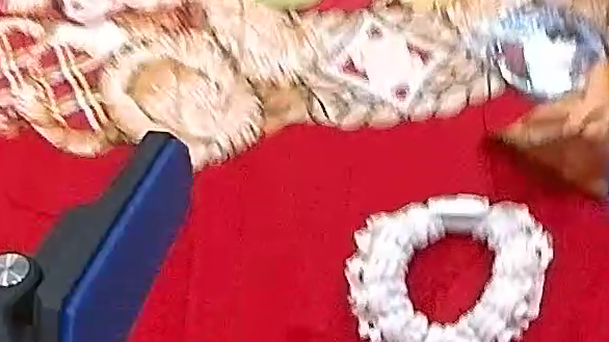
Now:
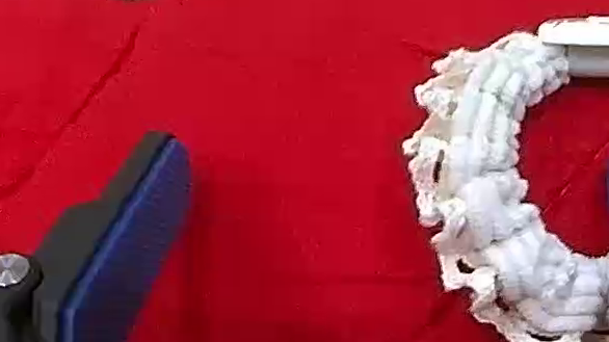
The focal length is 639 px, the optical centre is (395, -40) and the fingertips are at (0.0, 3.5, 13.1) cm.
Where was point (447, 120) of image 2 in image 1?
[367, 251]
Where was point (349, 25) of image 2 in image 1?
[319, 197]
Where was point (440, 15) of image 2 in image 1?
[372, 192]
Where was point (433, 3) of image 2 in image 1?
[369, 185]
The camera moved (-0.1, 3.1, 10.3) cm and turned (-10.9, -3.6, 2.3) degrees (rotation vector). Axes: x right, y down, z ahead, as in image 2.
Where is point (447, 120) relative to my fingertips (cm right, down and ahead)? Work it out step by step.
Match in image 1: (367, 251)
Lens distortion: too large to triangulate
Depth by eye ≈ 10.8 cm
Right of the camera = (x - centre x) * depth / focal length = (447 - 395) * 10.8 / 639 = 0.9 cm
Down from the camera = (y - centre y) * depth / focal length = (120 - (-40)) * 10.8 / 639 = 2.7 cm
Offset = (right, down, depth) - fingertips = (0.9, 2.7, 10.8) - (0.0, 3.5, 13.1) = (0.9, -0.8, -2.3) cm
Would the fingertips close on that exact spot? maybe
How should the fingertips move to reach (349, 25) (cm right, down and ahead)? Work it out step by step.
Match in image 1: (319, 197)
Lens distortion: too large to triangulate
Depth by eye ≈ 14.2 cm
Right of the camera = (x - centre x) * depth / focal length = (349 - 395) * 14.2 / 639 = -1.0 cm
Down from the camera = (y - centre y) * depth / focal length = (25 - (-40)) * 14.2 / 639 = 1.4 cm
Offset = (right, down, depth) - fingertips = (-1.0, 1.4, 14.2) - (0.0, 3.5, 13.1) = (-1.0, -2.1, 1.1) cm
Would the fingertips close on that exact spot? no
